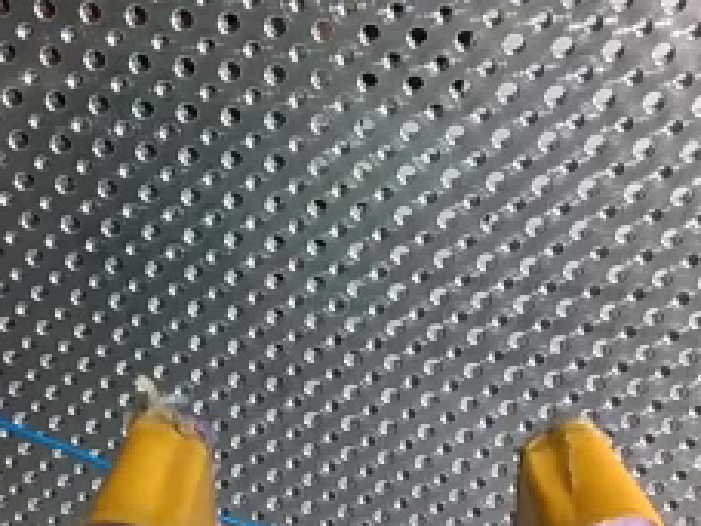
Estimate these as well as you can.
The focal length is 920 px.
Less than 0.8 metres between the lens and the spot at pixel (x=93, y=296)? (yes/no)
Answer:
Yes
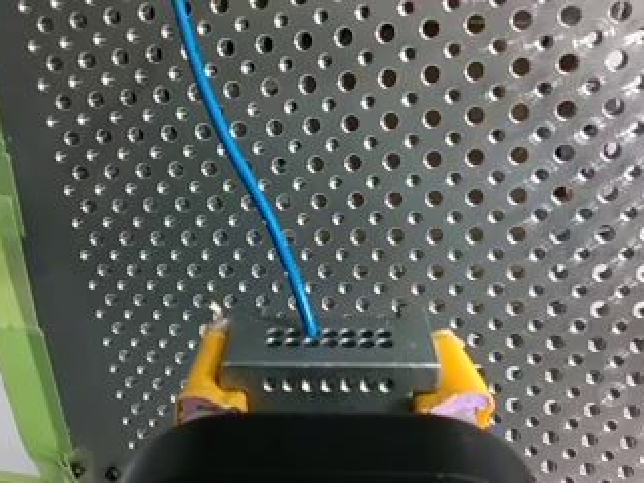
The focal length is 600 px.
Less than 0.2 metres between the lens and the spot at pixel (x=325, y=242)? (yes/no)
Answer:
No
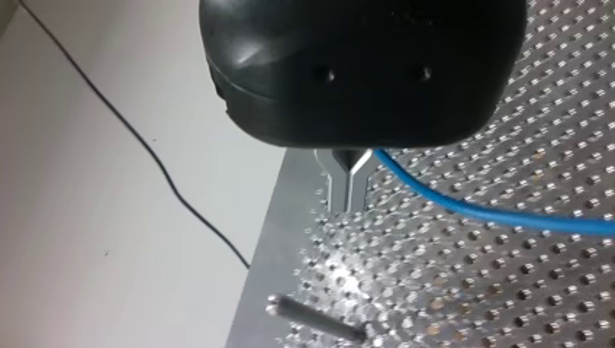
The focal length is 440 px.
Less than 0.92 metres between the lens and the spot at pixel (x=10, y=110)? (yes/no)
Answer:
No
